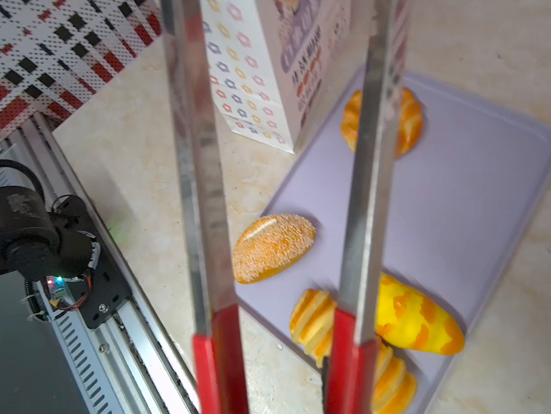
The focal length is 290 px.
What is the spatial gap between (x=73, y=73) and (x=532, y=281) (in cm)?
78.6

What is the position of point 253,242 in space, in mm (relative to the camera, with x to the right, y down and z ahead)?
(-24, 39, 337)

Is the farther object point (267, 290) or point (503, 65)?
point (503, 65)

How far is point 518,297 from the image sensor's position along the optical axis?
305 millimetres

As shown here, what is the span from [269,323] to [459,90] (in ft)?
1.263

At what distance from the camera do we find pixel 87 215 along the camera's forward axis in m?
0.461

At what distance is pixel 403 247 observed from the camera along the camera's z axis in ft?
1.135

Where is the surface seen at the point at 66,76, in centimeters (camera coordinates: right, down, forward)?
(-39.6, -22.9, 56.9)

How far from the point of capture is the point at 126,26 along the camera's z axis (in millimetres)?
582

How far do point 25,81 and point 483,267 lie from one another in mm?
762

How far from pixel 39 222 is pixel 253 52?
29.0 cm

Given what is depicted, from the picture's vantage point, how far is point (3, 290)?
45.9 cm

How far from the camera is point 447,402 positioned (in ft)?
0.954

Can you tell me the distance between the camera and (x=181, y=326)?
38.0 cm

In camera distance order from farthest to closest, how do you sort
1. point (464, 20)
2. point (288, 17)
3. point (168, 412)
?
1. point (464, 20)
2. point (168, 412)
3. point (288, 17)

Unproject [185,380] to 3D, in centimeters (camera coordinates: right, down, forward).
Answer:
(-11.2, 20.3, 35.7)

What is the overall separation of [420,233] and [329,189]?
4.91 inches

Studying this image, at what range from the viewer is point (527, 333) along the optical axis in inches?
11.55

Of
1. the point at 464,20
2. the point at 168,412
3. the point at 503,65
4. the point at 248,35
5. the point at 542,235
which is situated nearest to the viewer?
the point at 248,35

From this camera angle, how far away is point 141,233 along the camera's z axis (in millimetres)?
439

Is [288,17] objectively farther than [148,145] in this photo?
No

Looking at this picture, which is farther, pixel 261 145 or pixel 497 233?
pixel 261 145
